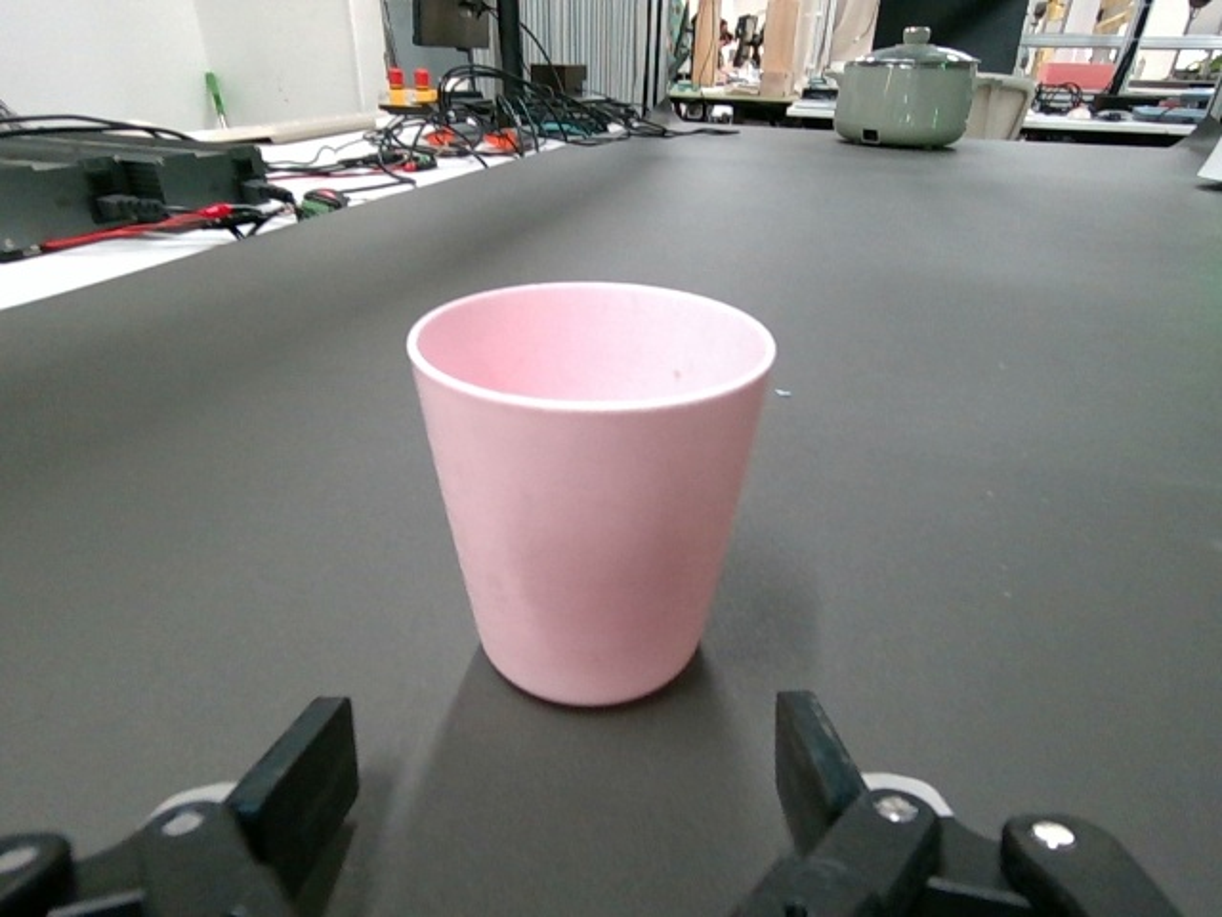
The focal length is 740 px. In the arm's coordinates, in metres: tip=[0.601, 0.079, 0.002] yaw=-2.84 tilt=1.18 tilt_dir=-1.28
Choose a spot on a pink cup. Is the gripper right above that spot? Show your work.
Pink cup: pixel (592, 409)
Where the gripper would land: (570, 746)
Gap right in the image ≈ 0.006 m
Gap up in the image ≈ -0.004 m
Image right, in the arm's axes = (cos(yaw), sin(yaw)) = (cos(-2.84), sin(-2.84)) = (-0.955, -0.297)
Image up, in the arm's axes = (-sin(yaw), cos(yaw)) = (0.297, -0.955)
Move = gap right × image right + gap up × image up = 0.006 × (-0.955, -0.297) + (-0.004) × (0.297, -0.955) = (-0.007, 0.002) m
Goal = tip + move = (0.601, 0.079) + (-0.007, 0.002) = (0.594, 0.081) m
Distance to move = √((-0.007)² + 0.002²) = 0.007 m
Lined up (within 0.02 m)? 0.007 < 0.02, so yes
